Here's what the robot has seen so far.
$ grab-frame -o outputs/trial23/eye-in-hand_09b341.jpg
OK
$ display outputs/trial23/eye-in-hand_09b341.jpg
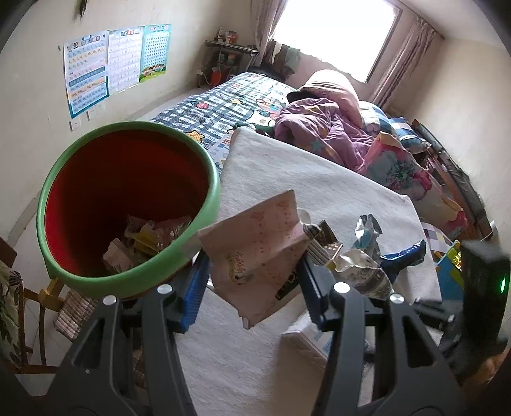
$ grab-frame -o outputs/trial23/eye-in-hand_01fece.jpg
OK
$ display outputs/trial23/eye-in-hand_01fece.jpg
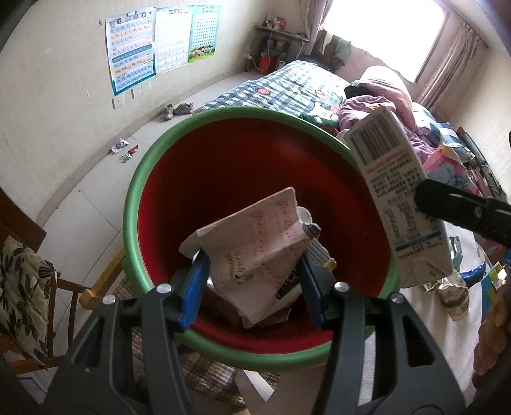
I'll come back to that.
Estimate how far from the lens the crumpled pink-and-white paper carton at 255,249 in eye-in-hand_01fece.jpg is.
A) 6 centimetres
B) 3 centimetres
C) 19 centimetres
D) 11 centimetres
D)
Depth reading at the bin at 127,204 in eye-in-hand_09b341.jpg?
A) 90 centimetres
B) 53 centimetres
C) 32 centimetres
C)
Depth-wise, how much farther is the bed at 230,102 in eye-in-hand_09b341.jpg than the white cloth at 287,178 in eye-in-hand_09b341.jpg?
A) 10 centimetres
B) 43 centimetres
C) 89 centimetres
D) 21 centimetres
C)
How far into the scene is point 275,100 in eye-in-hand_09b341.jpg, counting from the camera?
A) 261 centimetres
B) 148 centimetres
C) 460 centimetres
B)
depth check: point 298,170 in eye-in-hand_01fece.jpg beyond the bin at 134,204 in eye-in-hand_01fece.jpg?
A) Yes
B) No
A)
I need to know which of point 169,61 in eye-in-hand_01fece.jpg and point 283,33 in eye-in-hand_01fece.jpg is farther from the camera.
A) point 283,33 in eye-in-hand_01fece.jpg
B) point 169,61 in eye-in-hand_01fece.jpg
A)
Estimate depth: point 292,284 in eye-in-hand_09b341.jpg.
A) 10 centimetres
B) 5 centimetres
A)
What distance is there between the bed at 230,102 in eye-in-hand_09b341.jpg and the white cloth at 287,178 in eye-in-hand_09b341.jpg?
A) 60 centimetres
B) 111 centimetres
B)
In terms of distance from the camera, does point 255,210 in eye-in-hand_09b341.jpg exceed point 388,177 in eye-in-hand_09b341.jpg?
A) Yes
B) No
B)
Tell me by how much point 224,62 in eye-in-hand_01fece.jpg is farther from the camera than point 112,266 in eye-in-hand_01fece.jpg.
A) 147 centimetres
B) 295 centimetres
A)
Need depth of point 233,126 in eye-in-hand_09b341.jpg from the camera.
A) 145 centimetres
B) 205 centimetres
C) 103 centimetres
C)
